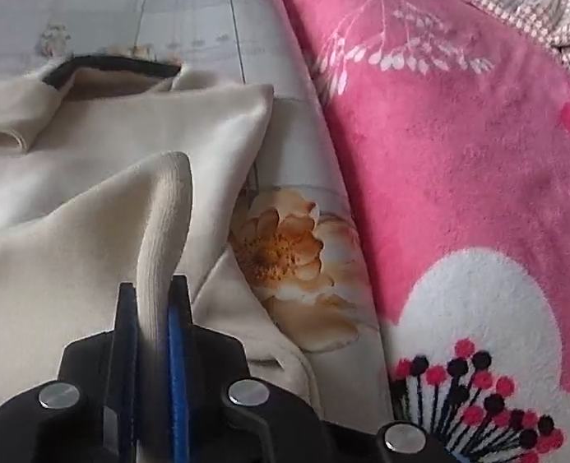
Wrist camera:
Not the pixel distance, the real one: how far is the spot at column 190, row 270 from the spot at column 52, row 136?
15 centimetres
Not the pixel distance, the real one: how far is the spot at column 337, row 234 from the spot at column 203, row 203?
8 centimetres
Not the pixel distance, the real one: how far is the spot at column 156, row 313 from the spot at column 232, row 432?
4 centimetres
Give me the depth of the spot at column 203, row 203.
28 centimetres
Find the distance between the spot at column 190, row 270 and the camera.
25 centimetres
